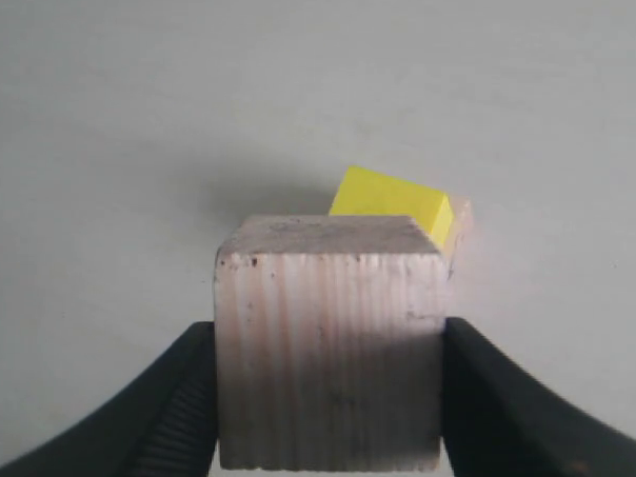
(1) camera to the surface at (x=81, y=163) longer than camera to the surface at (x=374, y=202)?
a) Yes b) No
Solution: a
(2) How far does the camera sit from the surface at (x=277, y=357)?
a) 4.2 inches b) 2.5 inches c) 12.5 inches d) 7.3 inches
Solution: a
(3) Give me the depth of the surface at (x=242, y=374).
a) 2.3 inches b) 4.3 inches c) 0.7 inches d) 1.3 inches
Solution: b
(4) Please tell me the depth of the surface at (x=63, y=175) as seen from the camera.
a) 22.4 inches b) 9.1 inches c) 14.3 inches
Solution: a
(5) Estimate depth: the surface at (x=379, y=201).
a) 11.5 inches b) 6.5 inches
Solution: a
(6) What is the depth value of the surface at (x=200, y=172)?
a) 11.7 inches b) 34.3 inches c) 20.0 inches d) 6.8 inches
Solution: c
